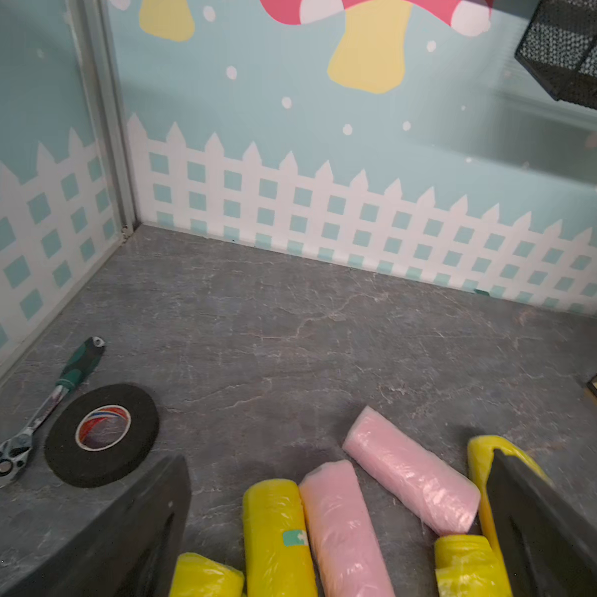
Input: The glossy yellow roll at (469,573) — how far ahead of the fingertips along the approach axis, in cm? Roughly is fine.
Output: ~8 cm
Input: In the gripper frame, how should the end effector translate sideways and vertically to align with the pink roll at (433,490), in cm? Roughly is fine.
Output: Right 10 cm; down 21 cm
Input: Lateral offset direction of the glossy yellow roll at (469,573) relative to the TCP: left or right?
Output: Right
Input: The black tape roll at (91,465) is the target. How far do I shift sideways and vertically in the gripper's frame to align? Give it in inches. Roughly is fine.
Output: Left 8 in; down 7 in
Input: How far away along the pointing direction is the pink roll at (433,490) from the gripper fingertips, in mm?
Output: ~140 mm
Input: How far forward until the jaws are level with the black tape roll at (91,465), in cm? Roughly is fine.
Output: ~13 cm
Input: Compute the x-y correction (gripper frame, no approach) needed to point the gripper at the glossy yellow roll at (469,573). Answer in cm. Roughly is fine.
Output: Right 11 cm; down 23 cm
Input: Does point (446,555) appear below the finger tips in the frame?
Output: Yes
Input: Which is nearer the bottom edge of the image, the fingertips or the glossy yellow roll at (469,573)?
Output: The glossy yellow roll at (469,573)
